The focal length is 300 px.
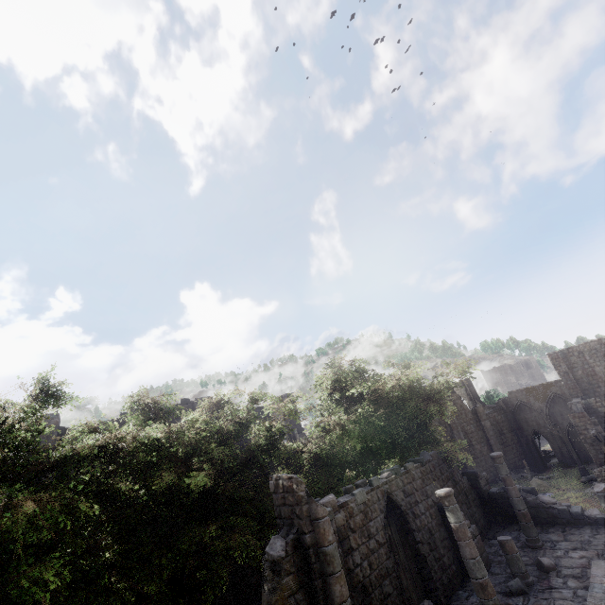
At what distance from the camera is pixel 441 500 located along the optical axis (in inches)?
427

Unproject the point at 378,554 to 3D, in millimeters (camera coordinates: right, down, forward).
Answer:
(2677, 8862, 10641)

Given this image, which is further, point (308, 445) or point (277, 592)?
point (308, 445)

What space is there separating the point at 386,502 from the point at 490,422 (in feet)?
123

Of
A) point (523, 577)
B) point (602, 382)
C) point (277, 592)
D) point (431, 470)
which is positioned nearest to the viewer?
point (277, 592)

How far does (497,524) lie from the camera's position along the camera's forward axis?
1720cm

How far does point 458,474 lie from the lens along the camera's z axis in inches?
675

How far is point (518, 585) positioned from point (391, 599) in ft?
16.9

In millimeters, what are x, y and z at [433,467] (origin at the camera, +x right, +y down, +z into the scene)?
(6769, 8529, 15641)

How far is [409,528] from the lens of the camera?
490 inches

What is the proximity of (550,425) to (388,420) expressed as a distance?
36121 millimetres

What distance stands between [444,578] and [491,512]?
7101 millimetres

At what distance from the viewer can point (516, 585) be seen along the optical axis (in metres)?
11.3

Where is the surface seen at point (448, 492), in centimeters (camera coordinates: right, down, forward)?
(521, 676, 1079)

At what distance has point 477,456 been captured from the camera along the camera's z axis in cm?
3844

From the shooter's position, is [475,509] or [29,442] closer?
[29,442]

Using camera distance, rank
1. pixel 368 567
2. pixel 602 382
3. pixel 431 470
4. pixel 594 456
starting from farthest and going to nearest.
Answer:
pixel 602 382, pixel 594 456, pixel 431 470, pixel 368 567

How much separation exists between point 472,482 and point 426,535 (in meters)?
7.24

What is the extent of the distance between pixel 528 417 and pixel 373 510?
41662 mm

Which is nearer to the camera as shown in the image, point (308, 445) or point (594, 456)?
point (308, 445)

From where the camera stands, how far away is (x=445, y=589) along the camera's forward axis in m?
12.0

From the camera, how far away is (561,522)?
15531 mm

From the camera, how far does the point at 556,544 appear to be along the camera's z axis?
14.0 meters
